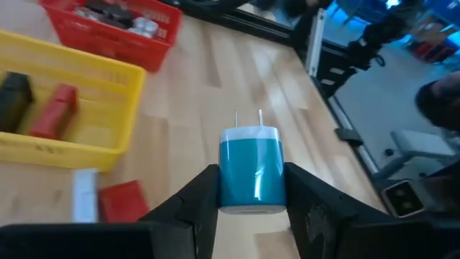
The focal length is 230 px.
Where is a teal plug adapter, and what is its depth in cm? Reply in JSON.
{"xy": [250, 169], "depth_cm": 9.6}
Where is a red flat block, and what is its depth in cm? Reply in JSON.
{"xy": [123, 201], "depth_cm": 19.9}
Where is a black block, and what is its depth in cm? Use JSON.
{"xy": [14, 93], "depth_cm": 20.2}
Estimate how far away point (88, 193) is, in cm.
17.7
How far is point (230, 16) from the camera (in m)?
0.524
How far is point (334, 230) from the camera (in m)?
0.061
